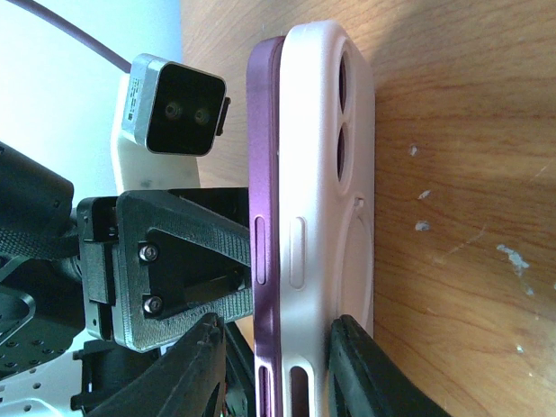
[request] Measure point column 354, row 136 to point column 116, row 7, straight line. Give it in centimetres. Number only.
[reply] 60.8
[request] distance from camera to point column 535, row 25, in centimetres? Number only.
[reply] 8.6
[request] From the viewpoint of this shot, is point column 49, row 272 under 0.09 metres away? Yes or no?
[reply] no
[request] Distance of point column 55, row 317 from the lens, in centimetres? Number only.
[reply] 21.7
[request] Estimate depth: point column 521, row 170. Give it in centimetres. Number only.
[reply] 9.2
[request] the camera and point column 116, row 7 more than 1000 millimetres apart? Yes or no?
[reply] no
